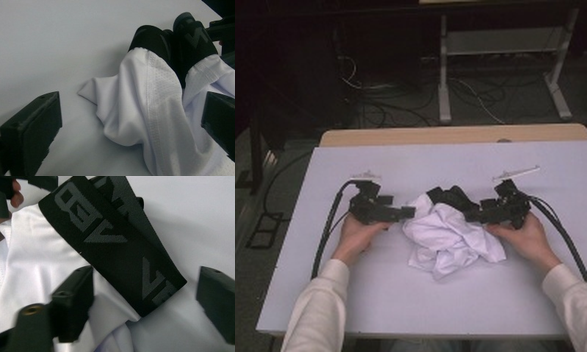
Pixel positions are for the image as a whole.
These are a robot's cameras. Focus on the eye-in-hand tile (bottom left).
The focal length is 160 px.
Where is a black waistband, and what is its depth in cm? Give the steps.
Location: (121, 245)
Edge pixels: (88, 262), (146, 217)
Size in the image = √((146 − 88)² + (262 − 217)²) = 73 px
Actual size ≈ 4.6 cm
Distance from the camera = focal length × actual size ÷ size in the image = 160 × 4.6 ÷ 73 = 10.1 cm
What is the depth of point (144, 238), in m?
0.098
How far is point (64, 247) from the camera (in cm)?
10.1
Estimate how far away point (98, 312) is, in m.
0.094
